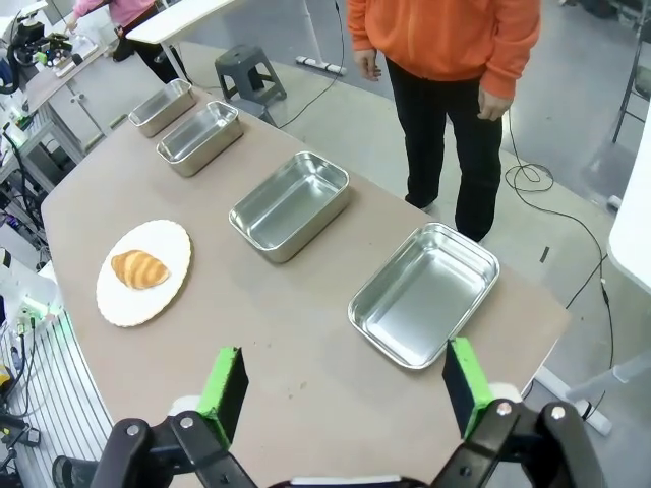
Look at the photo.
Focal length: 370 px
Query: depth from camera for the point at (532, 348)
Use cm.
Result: It's about 41.5 cm away.
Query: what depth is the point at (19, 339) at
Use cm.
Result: 78.2 cm, roughly.
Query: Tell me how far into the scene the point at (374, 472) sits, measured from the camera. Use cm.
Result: Depth: 38.3 cm.
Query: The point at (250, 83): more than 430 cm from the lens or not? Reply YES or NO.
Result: NO.
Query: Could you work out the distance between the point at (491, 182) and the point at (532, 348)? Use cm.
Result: Straight line: 87.2 cm.
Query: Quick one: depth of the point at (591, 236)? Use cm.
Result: The camera is 136.5 cm from the point at (591, 236).
